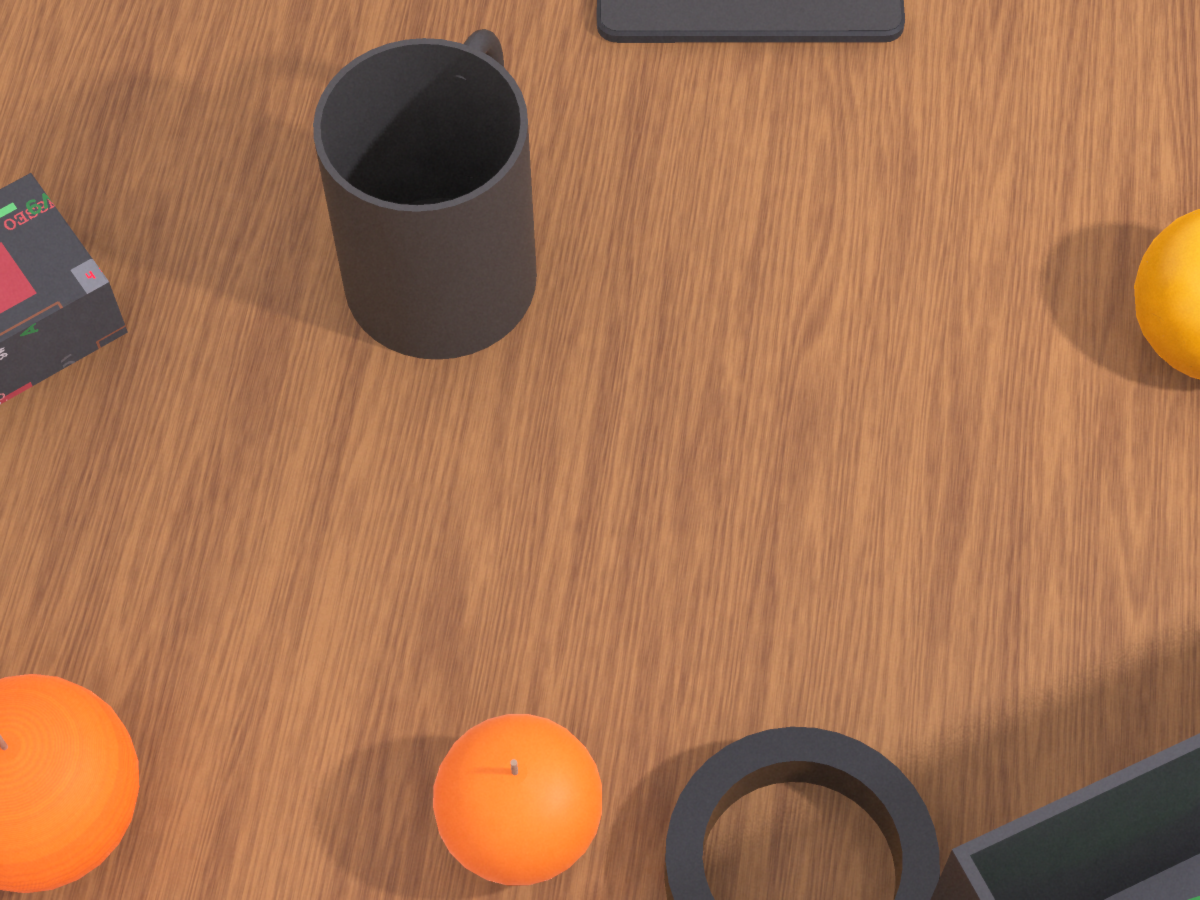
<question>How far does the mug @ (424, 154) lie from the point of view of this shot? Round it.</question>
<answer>38 inches</answer>
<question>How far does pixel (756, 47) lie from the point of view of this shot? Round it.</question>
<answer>41 inches</answer>
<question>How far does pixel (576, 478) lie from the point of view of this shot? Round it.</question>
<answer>37 inches</answer>
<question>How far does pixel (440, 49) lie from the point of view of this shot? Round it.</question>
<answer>36 inches</answer>
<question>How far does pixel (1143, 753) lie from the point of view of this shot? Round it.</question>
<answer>34 inches</answer>
